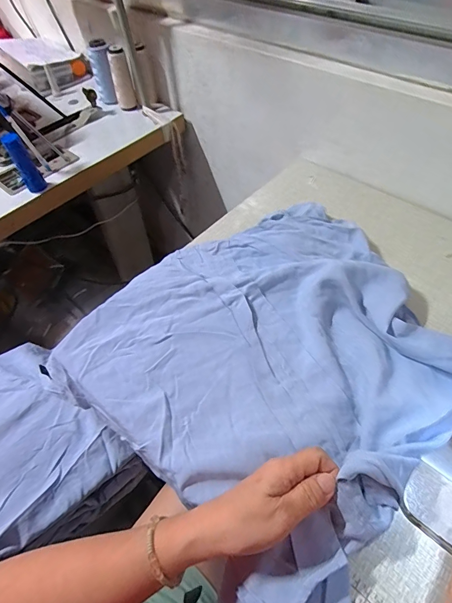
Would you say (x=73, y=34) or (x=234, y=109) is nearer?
(x=234, y=109)

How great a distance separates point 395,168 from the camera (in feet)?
1.804

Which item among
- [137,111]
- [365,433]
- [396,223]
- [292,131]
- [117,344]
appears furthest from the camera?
[137,111]

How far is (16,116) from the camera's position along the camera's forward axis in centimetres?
72.1

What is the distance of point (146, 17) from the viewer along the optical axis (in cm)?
72.2

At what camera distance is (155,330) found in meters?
0.441

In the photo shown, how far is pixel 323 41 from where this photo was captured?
21.89 inches

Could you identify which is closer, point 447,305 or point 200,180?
point 447,305

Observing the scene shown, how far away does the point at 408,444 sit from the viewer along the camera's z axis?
1.045 ft

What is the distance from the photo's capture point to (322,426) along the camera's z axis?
345 millimetres

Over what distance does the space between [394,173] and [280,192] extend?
0.595 feet

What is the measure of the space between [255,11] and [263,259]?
0.453 m

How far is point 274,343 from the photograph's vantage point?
423 millimetres

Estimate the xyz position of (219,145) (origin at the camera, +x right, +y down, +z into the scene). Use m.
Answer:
(-0.015, -0.355, 0.790)

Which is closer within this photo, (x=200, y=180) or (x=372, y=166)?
(x=372, y=166)

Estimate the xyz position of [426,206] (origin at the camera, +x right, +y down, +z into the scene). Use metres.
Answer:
(0.321, -0.152, 0.556)

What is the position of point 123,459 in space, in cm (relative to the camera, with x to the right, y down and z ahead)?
(-15.0, 23.1, 50.9)

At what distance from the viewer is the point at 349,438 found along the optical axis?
0.346m

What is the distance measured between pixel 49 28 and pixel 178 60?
1.532 ft

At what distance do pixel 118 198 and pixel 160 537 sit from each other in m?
0.780

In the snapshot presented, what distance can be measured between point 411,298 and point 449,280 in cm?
6.6

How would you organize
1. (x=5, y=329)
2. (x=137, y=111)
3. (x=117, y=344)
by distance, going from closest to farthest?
(x=117, y=344) < (x=137, y=111) < (x=5, y=329)

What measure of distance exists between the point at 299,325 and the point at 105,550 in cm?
30.0
